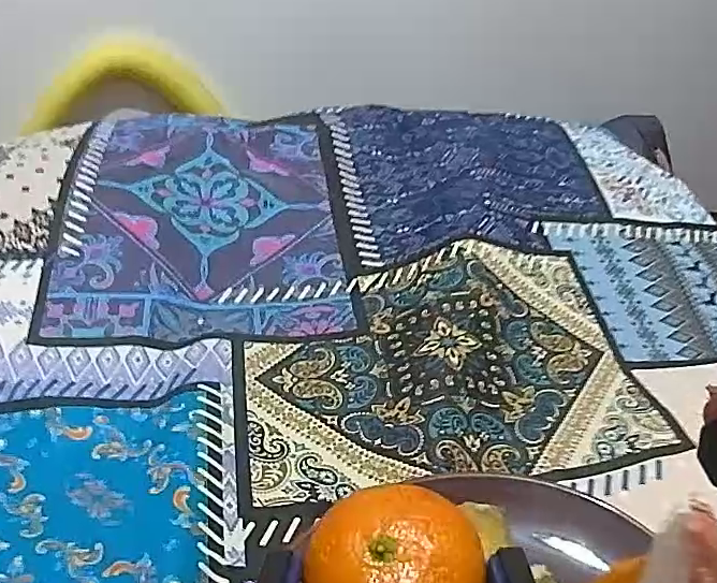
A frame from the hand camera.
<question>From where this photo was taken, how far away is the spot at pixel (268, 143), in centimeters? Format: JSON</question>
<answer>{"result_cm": 53.4}</answer>
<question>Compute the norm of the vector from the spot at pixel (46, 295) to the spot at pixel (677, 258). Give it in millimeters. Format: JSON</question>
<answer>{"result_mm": 442}</answer>
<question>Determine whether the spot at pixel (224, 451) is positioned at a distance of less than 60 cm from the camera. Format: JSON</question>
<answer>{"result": true}</answer>
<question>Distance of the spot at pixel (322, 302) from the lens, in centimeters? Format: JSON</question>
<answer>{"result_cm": 41.3}</answer>
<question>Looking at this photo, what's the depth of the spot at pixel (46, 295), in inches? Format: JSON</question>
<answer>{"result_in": 14.5}</answer>
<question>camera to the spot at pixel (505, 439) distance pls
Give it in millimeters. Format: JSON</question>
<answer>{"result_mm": 325}</answer>
